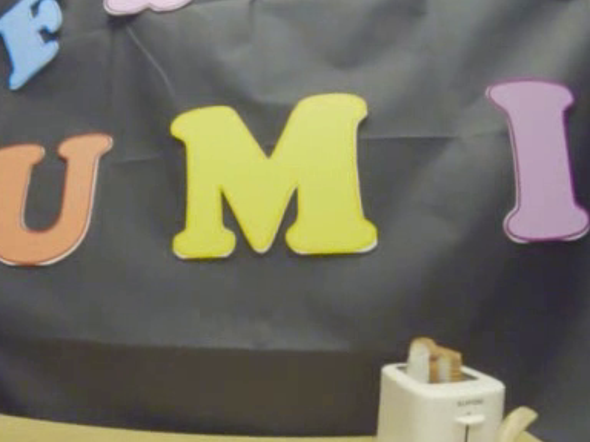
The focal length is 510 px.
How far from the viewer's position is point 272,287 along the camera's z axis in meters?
0.82

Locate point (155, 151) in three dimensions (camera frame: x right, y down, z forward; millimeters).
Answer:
(-251, -155, 914)

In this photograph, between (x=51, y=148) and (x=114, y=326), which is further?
(x=51, y=148)

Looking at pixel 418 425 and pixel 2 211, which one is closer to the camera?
pixel 418 425

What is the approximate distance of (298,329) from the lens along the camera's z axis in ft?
2.62

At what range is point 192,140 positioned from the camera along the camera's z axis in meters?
0.90

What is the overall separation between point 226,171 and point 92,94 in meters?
0.38

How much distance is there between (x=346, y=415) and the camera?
2.571 feet

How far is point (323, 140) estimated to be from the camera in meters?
0.85

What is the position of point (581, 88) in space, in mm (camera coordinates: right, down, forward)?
(512, -291, 769)

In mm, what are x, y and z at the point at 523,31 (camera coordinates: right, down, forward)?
(435, -421, 823)

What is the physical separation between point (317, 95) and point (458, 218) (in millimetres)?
336

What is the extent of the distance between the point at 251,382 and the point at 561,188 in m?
0.64

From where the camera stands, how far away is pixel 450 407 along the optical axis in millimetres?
524

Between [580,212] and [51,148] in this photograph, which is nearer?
[580,212]

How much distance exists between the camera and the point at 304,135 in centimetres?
85.5

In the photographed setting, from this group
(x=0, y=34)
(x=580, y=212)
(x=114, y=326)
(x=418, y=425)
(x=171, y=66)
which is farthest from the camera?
(x=0, y=34)

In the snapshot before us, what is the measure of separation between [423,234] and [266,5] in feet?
1.95

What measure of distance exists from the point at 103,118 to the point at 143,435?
701 mm

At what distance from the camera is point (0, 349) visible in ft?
2.85

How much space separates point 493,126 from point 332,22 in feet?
1.21

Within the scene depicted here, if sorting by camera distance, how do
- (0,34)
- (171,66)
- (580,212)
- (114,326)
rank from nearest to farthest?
(580,212) < (114,326) < (171,66) < (0,34)

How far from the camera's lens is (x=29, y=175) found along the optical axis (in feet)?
3.10
